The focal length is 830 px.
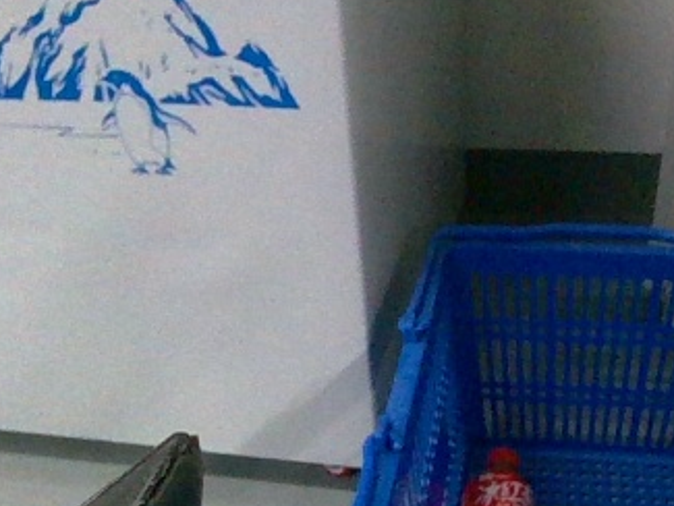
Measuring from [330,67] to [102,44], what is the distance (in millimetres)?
155

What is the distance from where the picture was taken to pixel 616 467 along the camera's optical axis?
0.752 metres

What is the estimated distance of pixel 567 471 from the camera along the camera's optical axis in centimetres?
75.7

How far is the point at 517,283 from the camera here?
0.719m

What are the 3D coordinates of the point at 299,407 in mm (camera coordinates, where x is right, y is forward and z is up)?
(-30, 696, -129)

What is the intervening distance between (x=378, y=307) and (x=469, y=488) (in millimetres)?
185

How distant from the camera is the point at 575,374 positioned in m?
0.747

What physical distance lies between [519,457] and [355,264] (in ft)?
0.912

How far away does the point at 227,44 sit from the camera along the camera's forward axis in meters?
0.565

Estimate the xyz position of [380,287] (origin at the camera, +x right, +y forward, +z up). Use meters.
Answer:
(0.036, 0.672, -0.028)

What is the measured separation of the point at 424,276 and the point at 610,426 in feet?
0.838

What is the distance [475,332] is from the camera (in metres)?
0.745

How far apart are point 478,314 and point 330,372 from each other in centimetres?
15.3

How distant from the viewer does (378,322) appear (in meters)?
0.669

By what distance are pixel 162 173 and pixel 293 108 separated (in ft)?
0.370

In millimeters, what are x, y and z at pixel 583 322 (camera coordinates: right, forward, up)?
(222, 721, -62)

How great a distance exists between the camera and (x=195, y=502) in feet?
0.321

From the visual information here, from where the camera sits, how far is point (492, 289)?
28.62 inches
